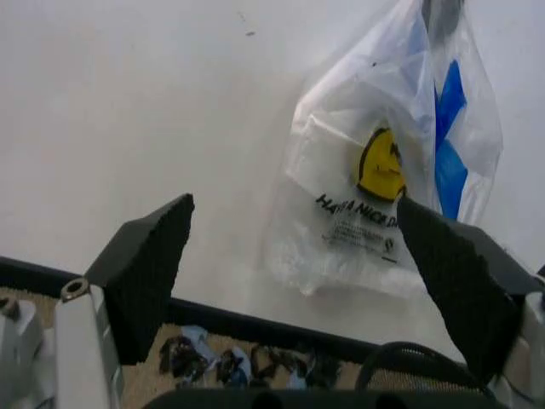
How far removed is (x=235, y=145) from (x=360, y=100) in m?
0.197

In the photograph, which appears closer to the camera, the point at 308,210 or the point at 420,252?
the point at 420,252

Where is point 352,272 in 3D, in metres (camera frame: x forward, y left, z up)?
(0.470, -0.138, -0.084)

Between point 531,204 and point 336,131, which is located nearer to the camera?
point 336,131

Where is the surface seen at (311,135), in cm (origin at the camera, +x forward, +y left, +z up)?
(39.5, -5.7, 7.6)

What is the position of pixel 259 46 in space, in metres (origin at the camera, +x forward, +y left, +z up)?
(0.400, 0.017, 0.174)

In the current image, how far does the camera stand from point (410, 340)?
64.5 centimetres

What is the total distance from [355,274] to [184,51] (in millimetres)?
378

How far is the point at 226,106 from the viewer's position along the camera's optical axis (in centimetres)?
42.6

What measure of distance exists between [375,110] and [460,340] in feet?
1.124

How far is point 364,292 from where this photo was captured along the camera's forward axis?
58.3cm

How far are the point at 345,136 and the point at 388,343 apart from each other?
16.44 inches

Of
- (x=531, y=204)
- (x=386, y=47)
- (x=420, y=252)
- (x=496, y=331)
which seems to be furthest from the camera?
(x=531, y=204)

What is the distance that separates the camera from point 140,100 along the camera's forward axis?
413 mm

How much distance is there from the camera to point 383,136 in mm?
401

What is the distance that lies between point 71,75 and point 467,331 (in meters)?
0.494

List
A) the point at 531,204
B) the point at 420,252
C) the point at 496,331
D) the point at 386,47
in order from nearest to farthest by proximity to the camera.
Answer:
the point at 496,331, the point at 420,252, the point at 386,47, the point at 531,204

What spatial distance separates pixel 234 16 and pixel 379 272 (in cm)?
38.6

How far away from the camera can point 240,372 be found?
1.722 feet

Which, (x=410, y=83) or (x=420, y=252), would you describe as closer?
(x=420, y=252)

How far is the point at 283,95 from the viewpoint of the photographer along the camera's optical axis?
0.426 m

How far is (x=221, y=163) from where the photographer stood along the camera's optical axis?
458 mm

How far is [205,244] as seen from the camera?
0.511m
